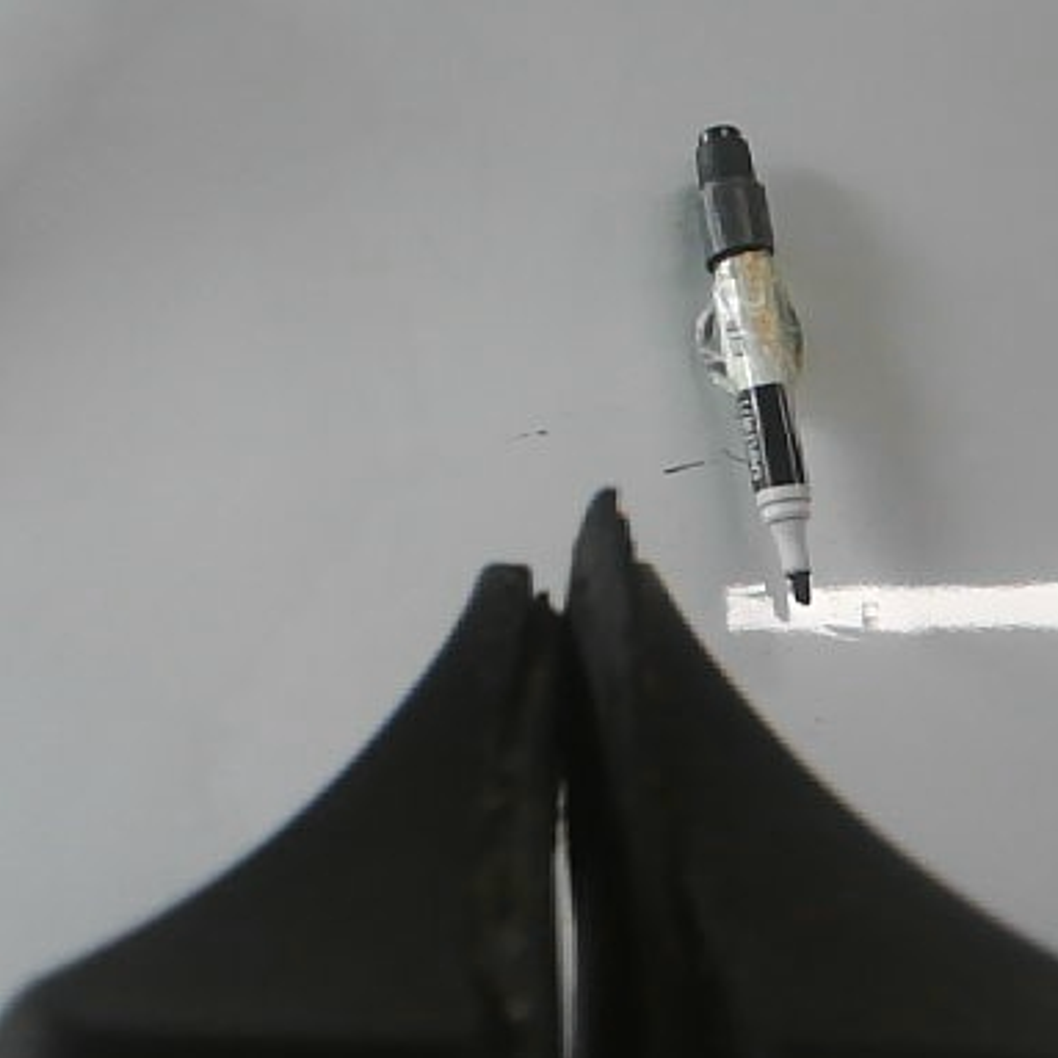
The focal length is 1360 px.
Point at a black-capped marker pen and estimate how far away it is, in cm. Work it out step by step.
Position in the image: (752, 330)
Endpoints: (702, 136), (808, 554)
Apparent size = √((808 − 702)² + (554 − 136)²) = 431 px
True size ≈ 12.1 cm
Distance = focal length × true size / apparent size = 1360 × 12.1 / 431 = 38.2 cm
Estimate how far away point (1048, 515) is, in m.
0.38
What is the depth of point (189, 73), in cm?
41.9
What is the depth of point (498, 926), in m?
0.06
